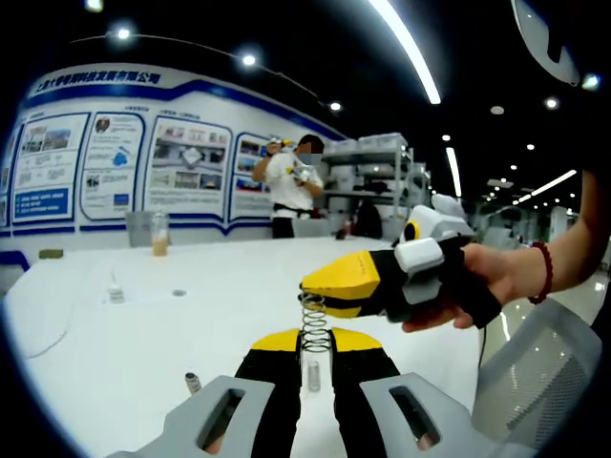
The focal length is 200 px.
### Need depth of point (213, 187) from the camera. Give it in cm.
205.1

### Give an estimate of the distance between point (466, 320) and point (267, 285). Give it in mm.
502

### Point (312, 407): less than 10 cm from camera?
no

